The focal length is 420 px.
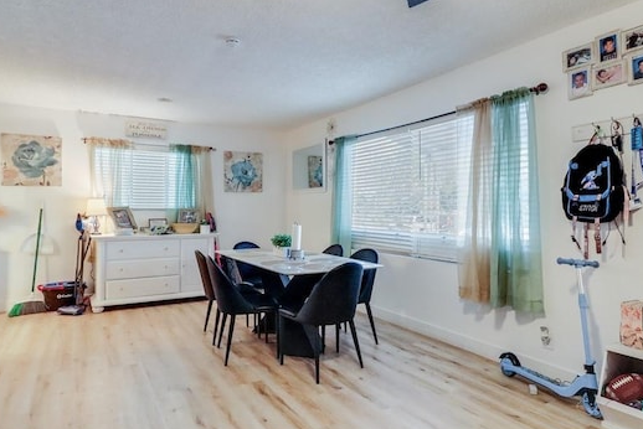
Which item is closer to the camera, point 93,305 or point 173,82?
point 173,82

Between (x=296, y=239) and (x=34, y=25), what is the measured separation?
2385 mm

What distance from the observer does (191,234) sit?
509 centimetres

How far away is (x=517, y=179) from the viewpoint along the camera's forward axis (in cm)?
305

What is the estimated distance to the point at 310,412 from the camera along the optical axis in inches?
93.3

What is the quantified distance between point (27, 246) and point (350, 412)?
13.8 feet

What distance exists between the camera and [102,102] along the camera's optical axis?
14.5ft

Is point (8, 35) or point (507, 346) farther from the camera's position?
point (507, 346)

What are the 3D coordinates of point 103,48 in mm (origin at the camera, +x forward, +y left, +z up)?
(2982, 1578, 1195)

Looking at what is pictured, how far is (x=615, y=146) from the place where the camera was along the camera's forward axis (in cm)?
259

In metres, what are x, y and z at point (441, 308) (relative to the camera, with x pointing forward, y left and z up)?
(3.74, -1.07, -0.84)

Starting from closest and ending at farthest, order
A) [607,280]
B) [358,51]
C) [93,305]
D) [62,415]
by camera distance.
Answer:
[62,415] < [607,280] < [358,51] < [93,305]

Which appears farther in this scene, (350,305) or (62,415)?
(350,305)

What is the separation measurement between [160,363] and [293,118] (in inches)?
134

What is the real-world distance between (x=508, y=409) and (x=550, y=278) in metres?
0.99

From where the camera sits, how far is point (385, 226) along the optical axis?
4.39m

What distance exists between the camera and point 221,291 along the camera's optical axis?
10.0 feet

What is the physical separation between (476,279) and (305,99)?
249 centimetres

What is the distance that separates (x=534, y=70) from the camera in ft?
10.1

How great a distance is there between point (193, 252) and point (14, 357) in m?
2.27

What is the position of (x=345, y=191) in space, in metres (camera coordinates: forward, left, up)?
(4.83, -0.27, 0.26)

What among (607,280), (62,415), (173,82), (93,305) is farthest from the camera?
(93,305)

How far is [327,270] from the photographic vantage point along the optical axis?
305 centimetres
